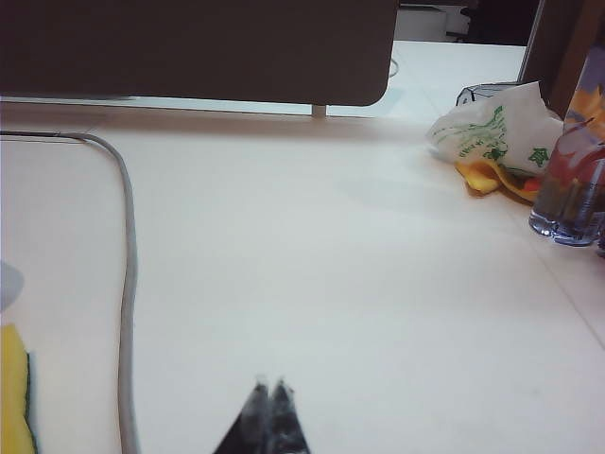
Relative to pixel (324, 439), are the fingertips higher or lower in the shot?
higher
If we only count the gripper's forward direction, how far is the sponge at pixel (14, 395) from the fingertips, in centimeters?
7 cm
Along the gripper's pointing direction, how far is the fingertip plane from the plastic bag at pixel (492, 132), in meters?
0.39 m
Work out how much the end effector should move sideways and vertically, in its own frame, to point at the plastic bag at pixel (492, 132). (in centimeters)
right: 20 cm, down: 8 cm
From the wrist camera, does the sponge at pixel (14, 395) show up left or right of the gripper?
left
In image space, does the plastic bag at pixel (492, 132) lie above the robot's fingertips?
yes
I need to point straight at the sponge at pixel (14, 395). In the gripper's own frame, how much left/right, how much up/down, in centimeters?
left: 14 cm, down: 10 cm
